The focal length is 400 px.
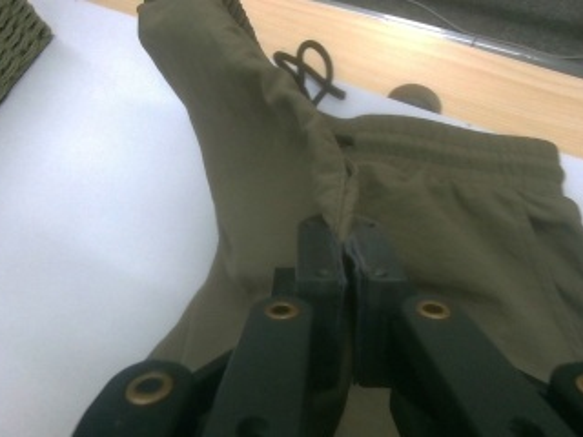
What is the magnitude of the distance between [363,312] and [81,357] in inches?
10.75

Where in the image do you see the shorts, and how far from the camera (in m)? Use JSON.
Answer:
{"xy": [480, 219], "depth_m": 0.282}

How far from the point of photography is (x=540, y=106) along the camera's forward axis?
1.130 ft

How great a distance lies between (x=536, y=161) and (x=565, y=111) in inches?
3.39

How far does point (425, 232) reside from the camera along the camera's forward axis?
27.4 centimetres

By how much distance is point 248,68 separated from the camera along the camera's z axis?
17.3 cm

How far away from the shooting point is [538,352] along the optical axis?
0.24 metres

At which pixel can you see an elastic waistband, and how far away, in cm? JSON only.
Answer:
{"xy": [460, 150], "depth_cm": 30.1}

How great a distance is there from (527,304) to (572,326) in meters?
0.03

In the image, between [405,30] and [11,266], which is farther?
[405,30]

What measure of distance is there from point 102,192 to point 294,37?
0.23 meters

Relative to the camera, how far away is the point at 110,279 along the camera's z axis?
30.0 centimetres

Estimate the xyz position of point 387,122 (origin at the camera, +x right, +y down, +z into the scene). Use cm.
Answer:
(7.6, -7.6, 31.3)

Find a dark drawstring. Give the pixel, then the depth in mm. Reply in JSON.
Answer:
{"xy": [306, 68], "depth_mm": 360}

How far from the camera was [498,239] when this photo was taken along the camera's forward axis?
10.85 inches

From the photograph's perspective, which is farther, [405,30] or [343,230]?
[405,30]

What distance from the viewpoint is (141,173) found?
0.33 m

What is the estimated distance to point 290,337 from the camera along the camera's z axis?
0.205 ft

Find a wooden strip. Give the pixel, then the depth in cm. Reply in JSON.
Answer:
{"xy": [507, 81], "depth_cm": 35.6}

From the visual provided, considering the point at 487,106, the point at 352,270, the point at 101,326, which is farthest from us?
the point at 487,106

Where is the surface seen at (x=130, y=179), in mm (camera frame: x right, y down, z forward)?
(-132, -32, 328)
